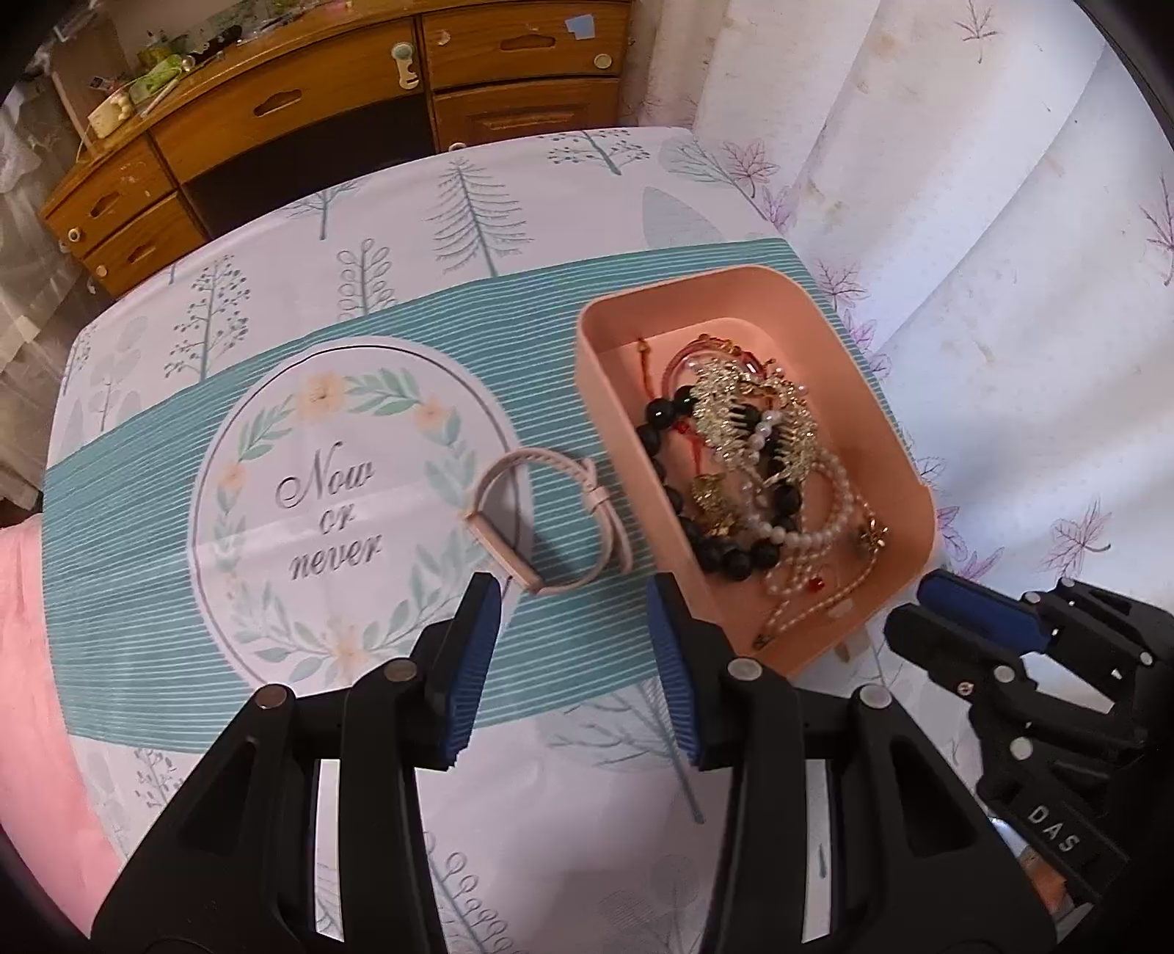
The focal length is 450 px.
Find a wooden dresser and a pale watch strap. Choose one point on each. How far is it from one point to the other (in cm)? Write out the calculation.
Wooden dresser: pixel (495, 91), depth ≈ 56.5 cm
Pale watch strap: pixel (596, 501), depth ≈ 19.1 cm
Gap across the image ≈ 66.3 cm
Depth gap = 56.5 − 19.1 = 37.4 cm
Total distance = √(gap across the image² + depth gap²) = √(66.3² + 37.4²) = 76.1 cm
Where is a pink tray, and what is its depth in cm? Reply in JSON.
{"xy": [756, 306], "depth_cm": 23.5}
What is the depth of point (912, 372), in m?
0.30
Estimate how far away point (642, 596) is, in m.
0.20
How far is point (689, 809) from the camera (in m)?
0.16
